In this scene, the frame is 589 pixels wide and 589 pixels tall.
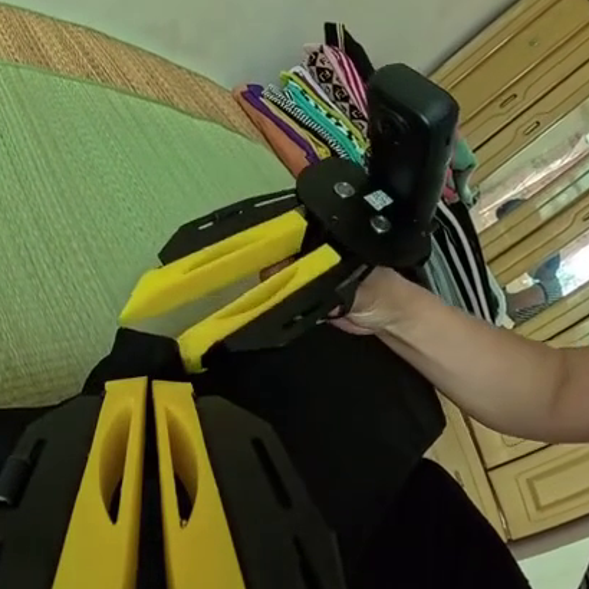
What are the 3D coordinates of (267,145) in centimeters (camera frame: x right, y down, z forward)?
(-5.9, -45.0, 122.9)

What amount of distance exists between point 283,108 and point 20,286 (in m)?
1.07

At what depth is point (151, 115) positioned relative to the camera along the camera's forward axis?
769 millimetres

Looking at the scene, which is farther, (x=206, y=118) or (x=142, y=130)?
(x=206, y=118)

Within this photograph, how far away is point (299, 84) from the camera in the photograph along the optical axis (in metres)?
1.22

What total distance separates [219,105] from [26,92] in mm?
683

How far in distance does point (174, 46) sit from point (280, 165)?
1.517 feet

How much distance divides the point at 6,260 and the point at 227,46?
44.61 inches

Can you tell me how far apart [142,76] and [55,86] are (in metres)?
0.34

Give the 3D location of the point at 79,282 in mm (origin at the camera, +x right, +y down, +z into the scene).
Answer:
(-221, -21, 388)

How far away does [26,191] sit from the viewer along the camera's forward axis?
1.314 ft

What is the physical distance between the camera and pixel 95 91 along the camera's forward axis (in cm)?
66.9

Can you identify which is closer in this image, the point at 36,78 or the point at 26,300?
the point at 26,300

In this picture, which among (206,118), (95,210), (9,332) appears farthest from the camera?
(206,118)

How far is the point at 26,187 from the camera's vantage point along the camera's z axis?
15.93 inches

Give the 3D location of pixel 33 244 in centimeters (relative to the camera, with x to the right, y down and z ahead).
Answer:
(-26.3, -6.6, 36.6)

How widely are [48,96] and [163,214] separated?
28.4 cm

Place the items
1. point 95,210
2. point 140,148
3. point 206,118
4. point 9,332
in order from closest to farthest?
point 9,332 < point 95,210 < point 140,148 < point 206,118

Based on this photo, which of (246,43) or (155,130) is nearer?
(155,130)

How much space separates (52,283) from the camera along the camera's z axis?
0.36 metres

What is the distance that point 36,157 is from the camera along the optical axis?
0.45 meters

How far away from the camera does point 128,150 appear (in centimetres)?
62.2

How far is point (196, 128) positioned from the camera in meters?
0.89
